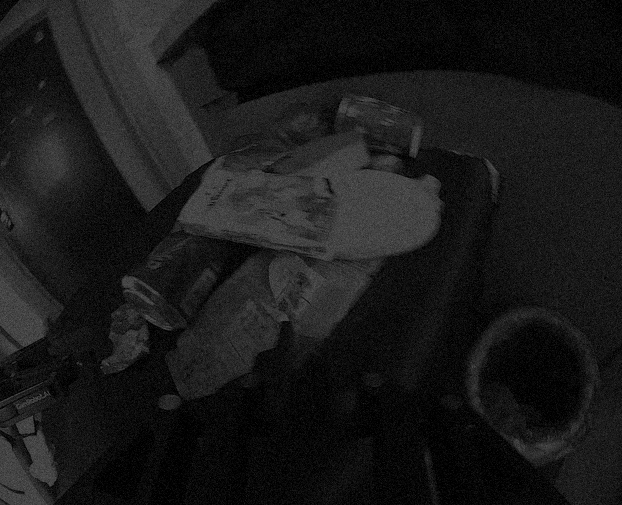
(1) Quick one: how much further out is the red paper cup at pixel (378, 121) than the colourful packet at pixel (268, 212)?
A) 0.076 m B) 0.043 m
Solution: A
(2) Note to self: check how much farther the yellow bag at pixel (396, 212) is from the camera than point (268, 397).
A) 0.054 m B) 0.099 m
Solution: B
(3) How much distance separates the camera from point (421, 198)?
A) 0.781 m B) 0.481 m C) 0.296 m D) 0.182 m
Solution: D
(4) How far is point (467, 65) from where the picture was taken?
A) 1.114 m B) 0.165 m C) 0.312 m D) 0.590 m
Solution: B
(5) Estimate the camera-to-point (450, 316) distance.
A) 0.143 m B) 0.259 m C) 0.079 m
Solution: A
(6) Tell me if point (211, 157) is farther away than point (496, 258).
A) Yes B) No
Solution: A
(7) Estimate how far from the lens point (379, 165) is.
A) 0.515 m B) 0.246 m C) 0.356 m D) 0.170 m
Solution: B
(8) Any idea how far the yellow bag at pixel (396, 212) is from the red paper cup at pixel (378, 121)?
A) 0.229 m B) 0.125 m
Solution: B
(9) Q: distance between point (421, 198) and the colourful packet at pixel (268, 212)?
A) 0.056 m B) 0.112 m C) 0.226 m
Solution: B
